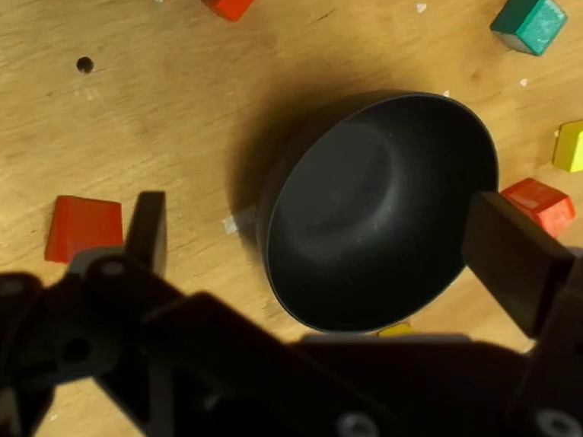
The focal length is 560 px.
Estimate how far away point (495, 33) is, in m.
0.406
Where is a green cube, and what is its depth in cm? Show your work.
Location: (528, 23)
Endpoints: (504, 4), (554, 39)
Span in pixels = √((554 - 504)² + (39 - 4)²) = 61 px
Real span ≈ 4.2 cm
Depth = focal length × real span / span in pixels = 560 × 4.2 / 61 = 38.6 cm
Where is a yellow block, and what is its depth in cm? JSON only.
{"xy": [582, 135], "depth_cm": 45.3}
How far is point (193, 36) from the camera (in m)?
0.334
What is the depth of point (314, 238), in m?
0.421
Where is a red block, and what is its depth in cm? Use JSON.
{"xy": [542, 202], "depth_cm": 44.9}
